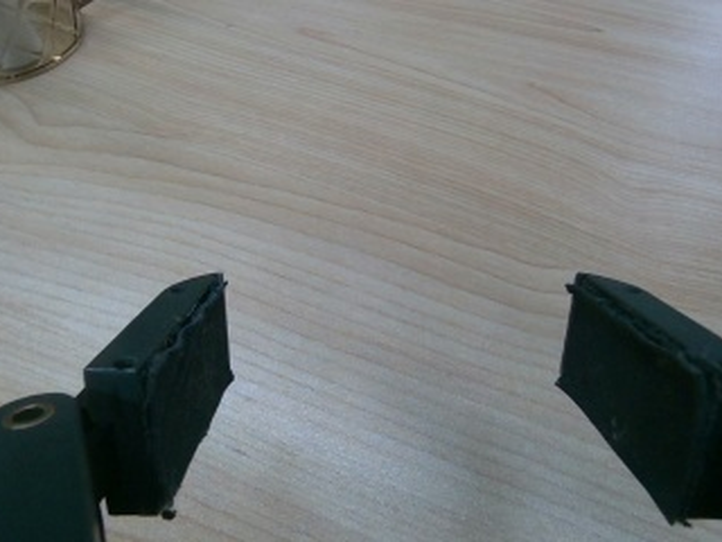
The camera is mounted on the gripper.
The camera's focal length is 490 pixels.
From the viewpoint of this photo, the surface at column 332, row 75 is 0.226 metres away.
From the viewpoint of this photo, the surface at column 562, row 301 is 0.161 metres away.
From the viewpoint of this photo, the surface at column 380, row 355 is 0.151 metres away.
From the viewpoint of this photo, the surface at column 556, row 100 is 0.217 metres away.
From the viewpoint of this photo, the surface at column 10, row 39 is 0.212 metres away.
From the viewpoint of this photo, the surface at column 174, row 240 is 0.174 metres away.
